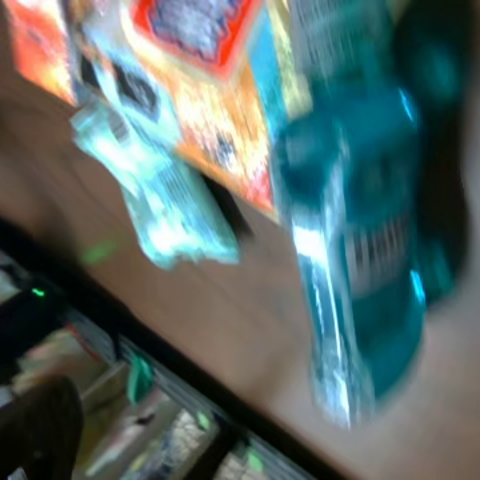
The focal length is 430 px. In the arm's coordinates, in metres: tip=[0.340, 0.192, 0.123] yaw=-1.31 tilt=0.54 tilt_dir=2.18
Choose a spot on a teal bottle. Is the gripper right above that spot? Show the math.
Teal bottle: pixel (359, 254)
Going straight down, the gripper lands at: (415, 202)
Error right in the picture ≈ -0.011 m
Error up in the picture ≈ -0.011 m
Picture right, in the arm's axes = (cos(yaw), sin(yaw)) = (cos(-1.31), sin(-1.31)) = (0.258, -0.966)
Picture up, in the arm's axes = (-sin(yaw), cos(yaw)) = (0.966, 0.258)
Move = error right × picture right + error up × picture up = -0.011 × (0.258, -0.966) + (-0.011) × (0.966, 0.258) = (-0.013, 0.008) m
Goal = tip + move = (0.340, 0.192) + (-0.013, 0.008) = (0.327, 0.200) m
Length of the move = √((-0.013)² + 0.008²) = 0.015 m
Lined up (within 0.02 m)? 0.015 < 0.02, so yes
